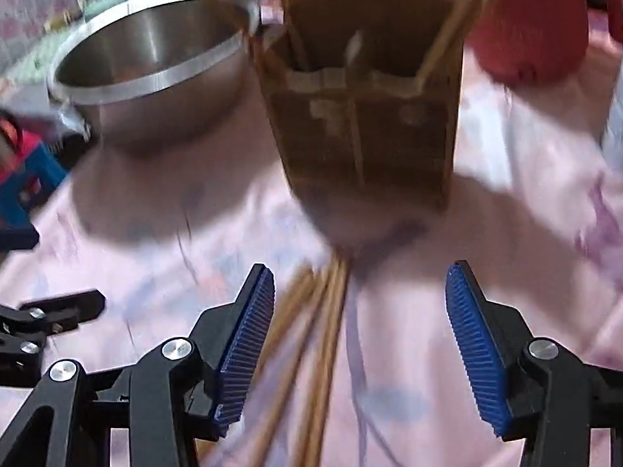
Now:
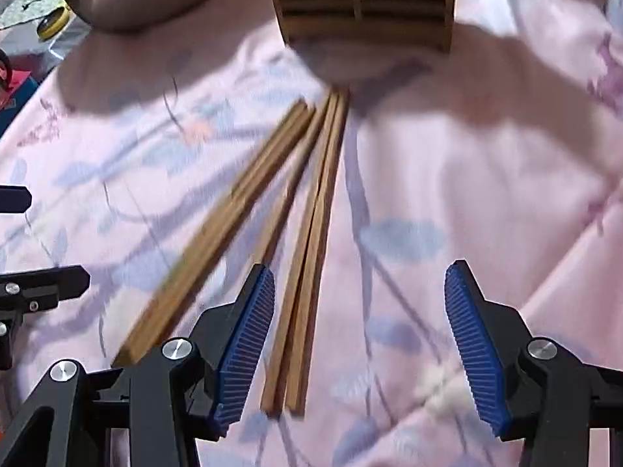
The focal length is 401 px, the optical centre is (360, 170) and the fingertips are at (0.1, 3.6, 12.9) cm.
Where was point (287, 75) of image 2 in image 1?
[294, 231]
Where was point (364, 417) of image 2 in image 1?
out of view
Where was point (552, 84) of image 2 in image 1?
[540, 243]
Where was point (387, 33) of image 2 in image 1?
[388, 194]
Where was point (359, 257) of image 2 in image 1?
[357, 420]
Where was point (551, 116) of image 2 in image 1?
[535, 278]
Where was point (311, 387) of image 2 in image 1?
out of view
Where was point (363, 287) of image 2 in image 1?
[359, 444]
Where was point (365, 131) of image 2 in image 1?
[365, 297]
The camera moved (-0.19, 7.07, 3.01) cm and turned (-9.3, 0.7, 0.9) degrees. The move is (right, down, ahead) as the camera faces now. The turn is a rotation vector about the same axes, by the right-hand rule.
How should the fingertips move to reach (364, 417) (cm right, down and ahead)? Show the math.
Match in image 1: out of view, so can't triangulate
Depth ≈ 15.1 cm
Right of the camera ≈ 0.2 cm
Down from the camera ≈ 10.7 cm
Offset = (right, down, depth) - fingertips = (0.2, 10.7, 15.1) - (0.1, 3.6, 12.9) = (0.1, 7.1, 2.2) cm
Is that point where the fingertips would close? no
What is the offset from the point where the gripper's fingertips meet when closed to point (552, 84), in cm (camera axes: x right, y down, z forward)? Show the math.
Match in image 1: (540, 243)
Lens distortion: too large to triangulate
Depth ≈ 26.7 cm
Right of the camera ≈ 14.1 cm
Down from the camera ≈ -6.3 cm
Offset = (right, down, depth) - fingertips = (14.1, -6.3, 26.7) - (0.1, 3.6, 12.9) = (14.0, -9.9, 13.8) cm
Is that point where the fingertips would close? no
